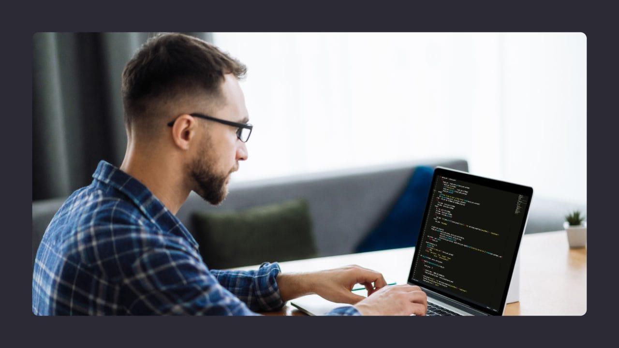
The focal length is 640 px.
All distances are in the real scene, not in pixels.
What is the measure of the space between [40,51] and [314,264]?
1.50 meters

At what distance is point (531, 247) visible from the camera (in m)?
1.87

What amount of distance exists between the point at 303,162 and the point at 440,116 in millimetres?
826

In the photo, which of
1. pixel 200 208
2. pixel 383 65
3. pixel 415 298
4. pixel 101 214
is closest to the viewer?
pixel 101 214

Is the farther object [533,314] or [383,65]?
[383,65]

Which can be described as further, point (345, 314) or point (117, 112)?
point (117, 112)

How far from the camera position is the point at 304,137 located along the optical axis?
3.13m

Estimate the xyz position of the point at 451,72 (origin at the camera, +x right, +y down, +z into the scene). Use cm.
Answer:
(76, -55, 341)

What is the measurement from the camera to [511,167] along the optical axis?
350 cm

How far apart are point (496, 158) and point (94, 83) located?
2136 mm

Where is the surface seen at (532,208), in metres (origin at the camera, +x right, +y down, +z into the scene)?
(1.04, 0.16, 2.97)

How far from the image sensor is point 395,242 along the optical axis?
9.26ft

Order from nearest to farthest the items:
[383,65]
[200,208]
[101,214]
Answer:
[101,214] → [200,208] → [383,65]

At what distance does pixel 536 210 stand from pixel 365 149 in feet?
2.89

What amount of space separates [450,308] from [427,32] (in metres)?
2.18

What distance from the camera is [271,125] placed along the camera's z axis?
3059 mm

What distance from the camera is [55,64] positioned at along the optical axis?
2.58 metres

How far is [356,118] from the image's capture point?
3227 mm

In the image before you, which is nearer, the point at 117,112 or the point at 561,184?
the point at 117,112

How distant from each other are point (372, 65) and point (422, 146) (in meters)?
0.52

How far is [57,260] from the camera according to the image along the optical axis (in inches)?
42.4

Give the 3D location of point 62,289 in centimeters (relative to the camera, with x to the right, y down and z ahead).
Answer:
(-41, 19, 106)

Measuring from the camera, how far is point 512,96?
3.45m
